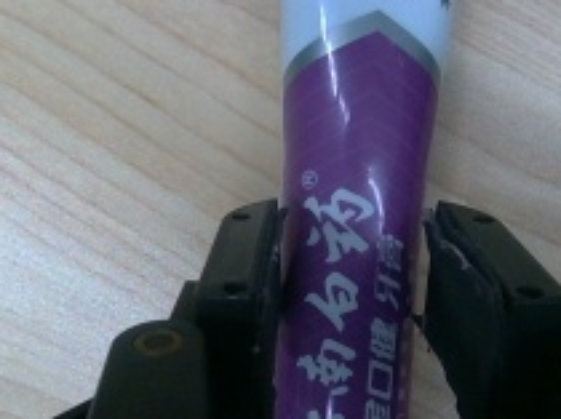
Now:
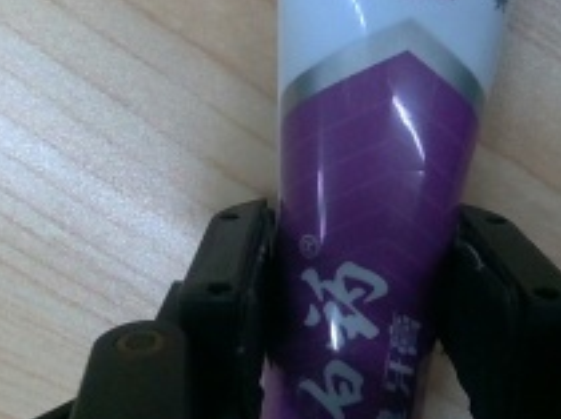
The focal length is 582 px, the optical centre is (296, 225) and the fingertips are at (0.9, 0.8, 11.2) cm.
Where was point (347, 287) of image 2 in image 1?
[341, 209]
